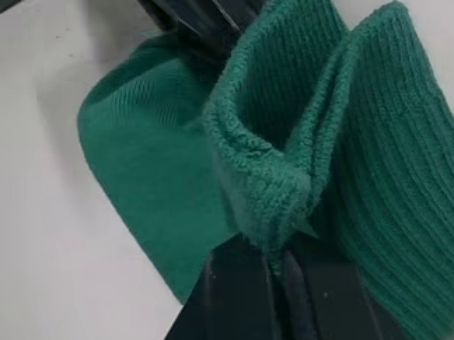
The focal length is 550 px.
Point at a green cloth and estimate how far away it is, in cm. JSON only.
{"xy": [324, 130], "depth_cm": 9.9}
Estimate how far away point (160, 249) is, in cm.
14.2
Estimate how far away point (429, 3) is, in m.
0.185
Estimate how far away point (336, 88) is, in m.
0.102
